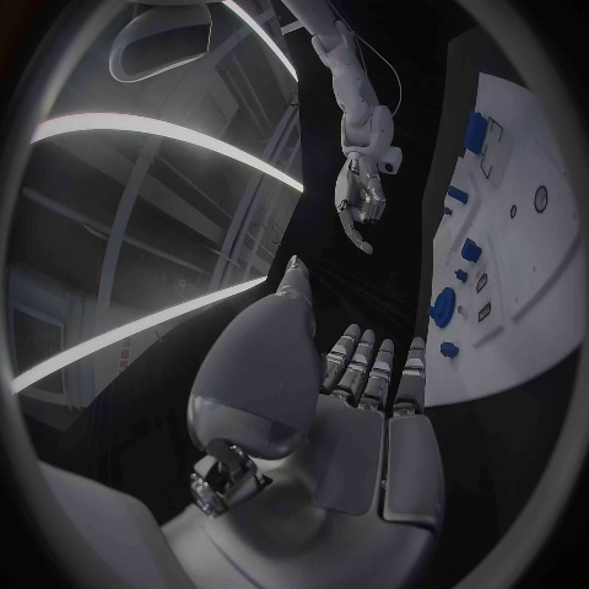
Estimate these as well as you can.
Guess how far pixel (437, 333) is from the lens.
around 0.21 m

Of pixel (286, 134) and pixel (160, 269), which is a longer way from the camera?
pixel (286, 134)

Work out how far pixel (187, 217) is from the camera's viewpoint.
around 1.95 m

What's the depth to pixel (282, 156)?
around 2.86 m

between pixel (244, 222) and pixel (398, 288) which is further from camera
pixel (244, 222)

What's the distance between pixel (398, 288) and pixel (286, 134)?
around 3.22 m

